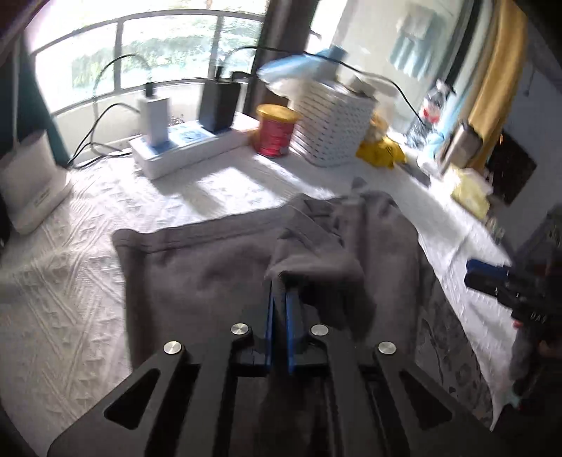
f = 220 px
sensor-to-surface at (x=317, y=234) distance (centimetres):
16.8
sensor-to-surface at (x=282, y=150) distance (centimetres):
27.8
depth gap the surface at (x=384, y=178) vs the surface at (x=370, y=296) (centimetres):
17.6
the surface at (x=213, y=170) depth (from camera) (centimetres):
23.6
the surface at (x=425, y=187) observed depth (centimetres):
34.7
the surface at (x=148, y=221) z distance from camera (centimetres):
16.8
point-to-point distance the surface at (x=148, y=221)–the surface at (x=425, y=187) (centimetres):
44.9
